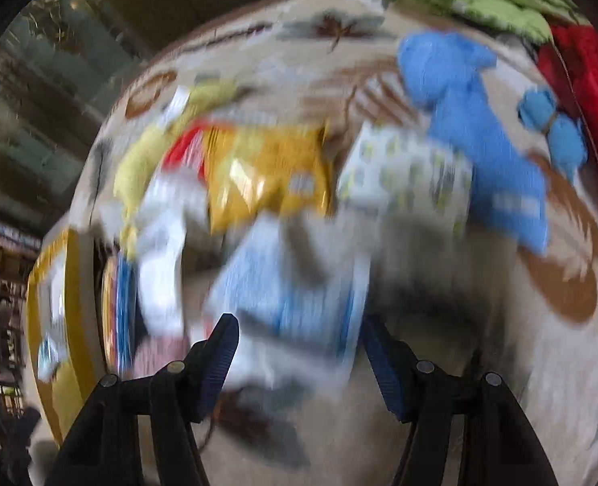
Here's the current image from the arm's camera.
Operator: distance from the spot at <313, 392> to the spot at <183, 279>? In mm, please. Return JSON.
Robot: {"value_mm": 105}
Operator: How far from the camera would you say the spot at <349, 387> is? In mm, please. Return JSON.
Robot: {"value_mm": 111}
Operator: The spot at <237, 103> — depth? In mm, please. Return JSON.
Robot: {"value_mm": 200}
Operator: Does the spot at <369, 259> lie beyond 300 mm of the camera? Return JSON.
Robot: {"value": false}
